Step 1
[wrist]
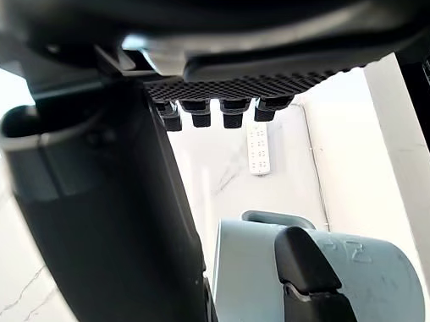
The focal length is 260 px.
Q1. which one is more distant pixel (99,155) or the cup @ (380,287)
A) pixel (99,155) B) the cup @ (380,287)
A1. B

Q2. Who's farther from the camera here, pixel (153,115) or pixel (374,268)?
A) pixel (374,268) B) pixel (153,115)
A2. A

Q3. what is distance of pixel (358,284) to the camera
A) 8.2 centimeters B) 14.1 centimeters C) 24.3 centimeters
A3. B

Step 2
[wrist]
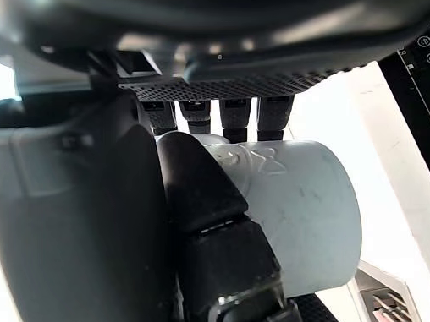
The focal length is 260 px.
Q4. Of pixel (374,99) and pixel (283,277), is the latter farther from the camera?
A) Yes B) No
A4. B

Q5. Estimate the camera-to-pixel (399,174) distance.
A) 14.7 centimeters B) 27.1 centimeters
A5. B

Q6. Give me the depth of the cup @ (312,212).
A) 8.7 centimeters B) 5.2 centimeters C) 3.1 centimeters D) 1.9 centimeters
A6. A

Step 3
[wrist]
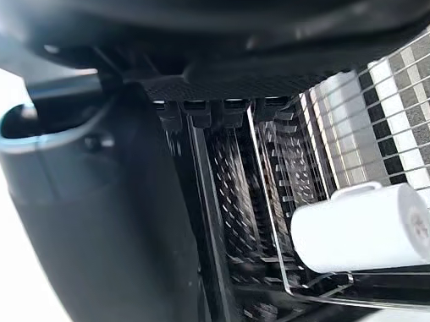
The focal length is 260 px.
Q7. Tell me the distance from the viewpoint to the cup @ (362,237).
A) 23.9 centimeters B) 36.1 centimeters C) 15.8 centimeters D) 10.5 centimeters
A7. A

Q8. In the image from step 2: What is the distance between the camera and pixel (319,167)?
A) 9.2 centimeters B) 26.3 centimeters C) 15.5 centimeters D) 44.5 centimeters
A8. A

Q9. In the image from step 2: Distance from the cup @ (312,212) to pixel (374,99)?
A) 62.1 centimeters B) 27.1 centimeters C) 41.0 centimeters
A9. B

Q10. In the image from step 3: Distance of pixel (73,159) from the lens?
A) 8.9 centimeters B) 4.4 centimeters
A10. B

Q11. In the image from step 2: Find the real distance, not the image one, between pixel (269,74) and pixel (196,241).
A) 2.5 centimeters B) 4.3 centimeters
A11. B

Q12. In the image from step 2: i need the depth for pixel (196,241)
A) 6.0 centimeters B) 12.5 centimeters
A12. A

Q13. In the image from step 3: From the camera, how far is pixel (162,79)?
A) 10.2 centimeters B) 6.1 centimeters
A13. B

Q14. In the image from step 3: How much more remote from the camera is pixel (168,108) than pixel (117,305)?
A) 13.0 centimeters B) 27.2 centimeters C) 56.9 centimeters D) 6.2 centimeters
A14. D

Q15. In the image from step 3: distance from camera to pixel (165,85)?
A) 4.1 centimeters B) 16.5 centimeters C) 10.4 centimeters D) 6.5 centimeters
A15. D

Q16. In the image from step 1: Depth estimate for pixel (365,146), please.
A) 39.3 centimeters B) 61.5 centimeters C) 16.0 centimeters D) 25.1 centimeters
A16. A

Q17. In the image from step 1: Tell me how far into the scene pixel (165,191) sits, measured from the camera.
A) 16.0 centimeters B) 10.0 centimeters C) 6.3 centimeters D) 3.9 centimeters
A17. C

